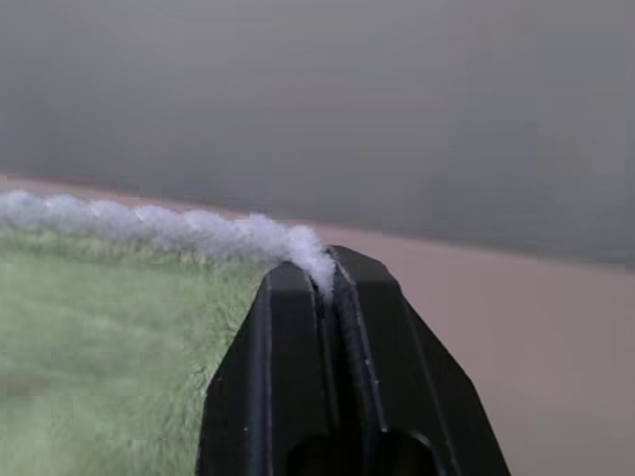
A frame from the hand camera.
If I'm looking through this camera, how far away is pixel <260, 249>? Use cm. 9.1
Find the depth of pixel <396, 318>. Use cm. 7.6
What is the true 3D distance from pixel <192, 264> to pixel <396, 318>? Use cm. 4.3
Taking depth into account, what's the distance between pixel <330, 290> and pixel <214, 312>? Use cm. 2.7
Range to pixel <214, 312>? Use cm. 9.8
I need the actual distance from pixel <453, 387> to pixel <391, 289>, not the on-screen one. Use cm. 1.8
